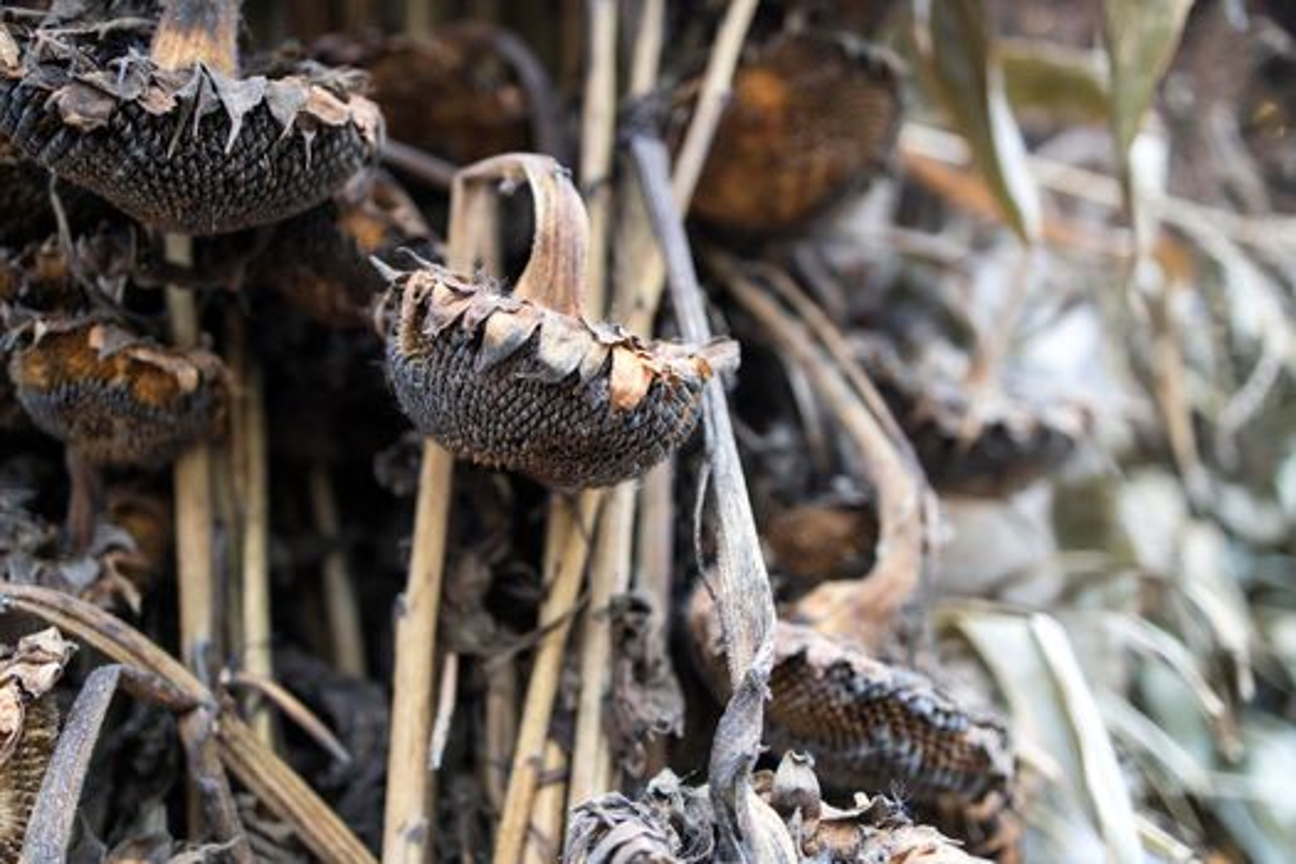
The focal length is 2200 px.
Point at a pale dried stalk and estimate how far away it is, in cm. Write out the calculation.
Position in the image: (191, 487)
Edge pixels: (181, 235), (201, 665)
Span in the image = √((201 − 181)² + (665 − 235)²) = 430 px
Physical span ≈ 18.9 cm
Distance = focal length × physical span ÷ span in the image = 2200 × 18.9 ÷ 430 = 96.7 cm
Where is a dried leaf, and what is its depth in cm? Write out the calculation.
Position in the image: (1055, 80)
Edge pixels: (998, 53), (1107, 102)
Span in the image = √((1107 − 998)² + (102 − 53)²) = 120 px
Physical span ≈ 7.4 cm
Distance = focal length × physical span ÷ span in the image = 2200 × 7.4 ÷ 120 = 135.7 cm
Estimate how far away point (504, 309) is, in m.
0.793
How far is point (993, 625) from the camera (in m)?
1.119
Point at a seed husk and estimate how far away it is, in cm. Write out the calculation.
Position in the image: (539, 356)
Edge pixels: (391, 272), (670, 452)
Span in the image = √((670 − 391)² + (452 − 272)²) = 332 px
Physical span ≈ 12.2 cm
Distance = focal length × physical span ÷ span in the image = 2200 × 12.2 ÷ 332 = 80.8 cm
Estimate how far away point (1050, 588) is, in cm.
130.0
